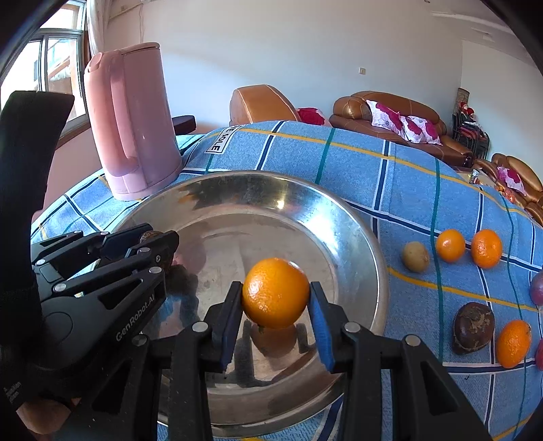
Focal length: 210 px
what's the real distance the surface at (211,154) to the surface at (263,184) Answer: 0.123 meters
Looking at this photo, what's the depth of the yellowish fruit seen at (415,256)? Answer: 0.154 meters
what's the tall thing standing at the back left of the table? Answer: It's a pink jug or kettle with a handle.
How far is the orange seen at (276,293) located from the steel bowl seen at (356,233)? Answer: 0.092 meters
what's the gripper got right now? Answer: a round orange fruit
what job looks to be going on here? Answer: putting fruit in a metal bowl
